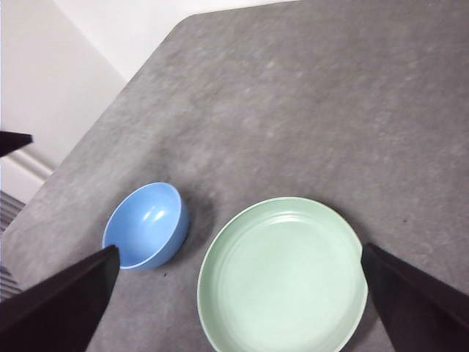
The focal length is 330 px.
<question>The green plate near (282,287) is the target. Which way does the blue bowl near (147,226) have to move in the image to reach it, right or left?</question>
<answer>Right</answer>
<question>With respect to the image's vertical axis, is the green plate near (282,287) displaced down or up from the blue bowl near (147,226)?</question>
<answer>Down</answer>
